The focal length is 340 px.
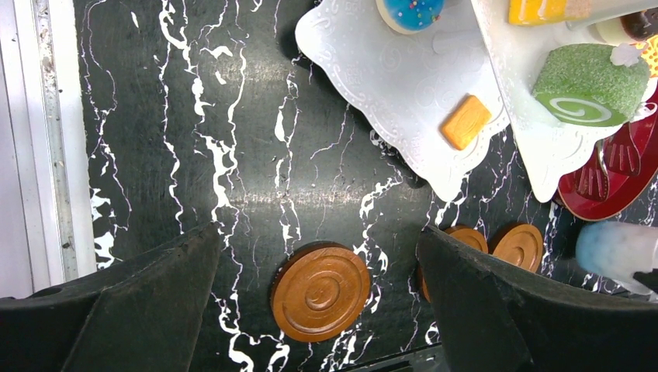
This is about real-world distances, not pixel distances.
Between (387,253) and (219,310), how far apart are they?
0.19 metres

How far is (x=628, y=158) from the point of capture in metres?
0.48

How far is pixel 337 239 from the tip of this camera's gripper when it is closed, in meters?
0.21

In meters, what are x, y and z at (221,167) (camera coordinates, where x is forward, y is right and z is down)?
(0.289, -0.087, -0.019)

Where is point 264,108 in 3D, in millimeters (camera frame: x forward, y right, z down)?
(291, -51, -70)

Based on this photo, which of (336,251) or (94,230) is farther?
(336,251)

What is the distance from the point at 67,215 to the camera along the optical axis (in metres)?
0.26

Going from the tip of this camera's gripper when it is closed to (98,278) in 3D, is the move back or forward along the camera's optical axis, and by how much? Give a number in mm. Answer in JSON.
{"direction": "back", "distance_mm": 64}

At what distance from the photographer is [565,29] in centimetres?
22.9

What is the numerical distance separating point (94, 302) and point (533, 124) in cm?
26.6

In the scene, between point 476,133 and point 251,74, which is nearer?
point 251,74

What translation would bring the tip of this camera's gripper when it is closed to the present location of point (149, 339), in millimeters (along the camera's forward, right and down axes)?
(-59, -45, 23)

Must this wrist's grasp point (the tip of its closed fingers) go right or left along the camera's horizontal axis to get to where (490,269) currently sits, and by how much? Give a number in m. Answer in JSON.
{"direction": "right", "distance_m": 0.048}

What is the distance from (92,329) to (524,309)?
0.298ft

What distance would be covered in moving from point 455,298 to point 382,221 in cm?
26.6

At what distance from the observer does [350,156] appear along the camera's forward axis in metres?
0.34

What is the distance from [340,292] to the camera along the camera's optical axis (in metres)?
0.36

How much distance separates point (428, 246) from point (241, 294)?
239mm

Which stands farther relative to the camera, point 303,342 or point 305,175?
point 303,342

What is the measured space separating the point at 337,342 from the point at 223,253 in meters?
0.18

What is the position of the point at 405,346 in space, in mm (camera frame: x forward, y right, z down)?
(437, 108, 207)

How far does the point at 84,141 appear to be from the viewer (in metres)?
0.25

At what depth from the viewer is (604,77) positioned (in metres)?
0.20

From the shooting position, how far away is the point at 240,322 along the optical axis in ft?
1.09

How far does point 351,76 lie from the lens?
0.31 metres

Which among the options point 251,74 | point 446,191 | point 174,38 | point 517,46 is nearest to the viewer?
point 517,46

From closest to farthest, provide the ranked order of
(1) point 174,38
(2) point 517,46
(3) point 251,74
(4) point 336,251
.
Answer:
(2) point 517,46 < (1) point 174,38 < (3) point 251,74 < (4) point 336,251
